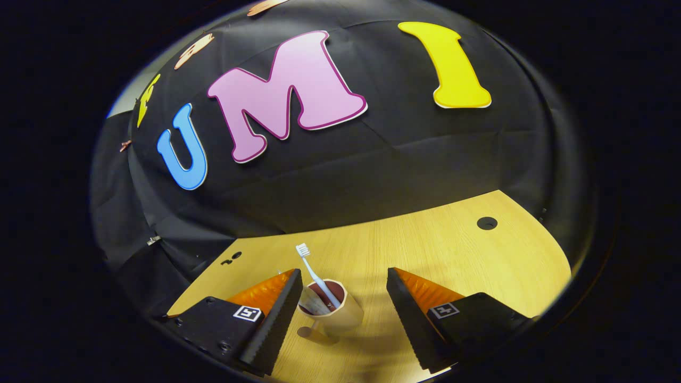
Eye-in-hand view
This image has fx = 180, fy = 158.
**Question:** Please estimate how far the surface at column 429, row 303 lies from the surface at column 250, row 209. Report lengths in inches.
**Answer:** Roughly 22.1 inches

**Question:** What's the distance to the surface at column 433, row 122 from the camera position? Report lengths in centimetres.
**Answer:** Roughly 30.2 centimetres

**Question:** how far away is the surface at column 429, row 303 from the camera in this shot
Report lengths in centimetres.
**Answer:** Roughly 7.4 centimetres

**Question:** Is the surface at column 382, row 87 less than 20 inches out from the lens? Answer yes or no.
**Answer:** Yes

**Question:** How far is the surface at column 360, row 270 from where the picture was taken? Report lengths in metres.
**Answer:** Roughly 0.334 metres

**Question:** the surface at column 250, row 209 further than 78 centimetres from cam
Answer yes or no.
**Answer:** No

